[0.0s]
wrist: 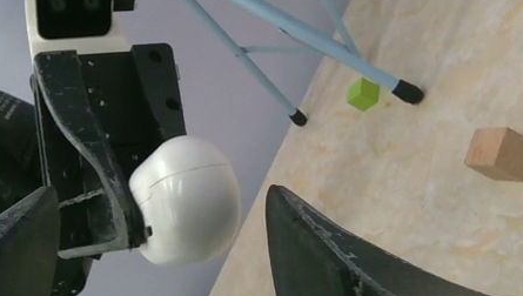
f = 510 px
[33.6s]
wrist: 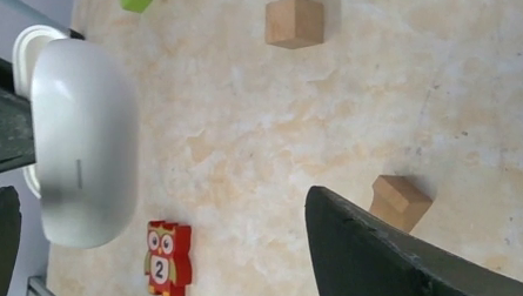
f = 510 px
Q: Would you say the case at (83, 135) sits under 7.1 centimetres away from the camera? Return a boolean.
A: false
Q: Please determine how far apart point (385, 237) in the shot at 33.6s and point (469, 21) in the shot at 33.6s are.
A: ~23.5 centimetres
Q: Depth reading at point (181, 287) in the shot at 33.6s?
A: ~47.2 centimetres
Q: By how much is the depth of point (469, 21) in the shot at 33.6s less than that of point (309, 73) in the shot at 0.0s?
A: 56.5 centimetres
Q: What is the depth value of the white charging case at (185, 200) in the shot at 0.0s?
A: ~15.0 centimetres
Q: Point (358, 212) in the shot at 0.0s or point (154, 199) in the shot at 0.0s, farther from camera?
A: point (358, 212) in the shot at 0.0s
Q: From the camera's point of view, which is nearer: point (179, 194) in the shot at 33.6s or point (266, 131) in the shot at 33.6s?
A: point (266, 131) in the shot at 33.6s
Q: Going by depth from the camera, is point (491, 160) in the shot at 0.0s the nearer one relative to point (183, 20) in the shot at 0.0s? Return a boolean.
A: true
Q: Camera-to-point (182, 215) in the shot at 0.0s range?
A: ~15.1 centimetres
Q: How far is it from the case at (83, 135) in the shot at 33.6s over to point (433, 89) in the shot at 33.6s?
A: ~24.1 centimetres
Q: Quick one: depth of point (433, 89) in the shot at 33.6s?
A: ~32.0 centimetres
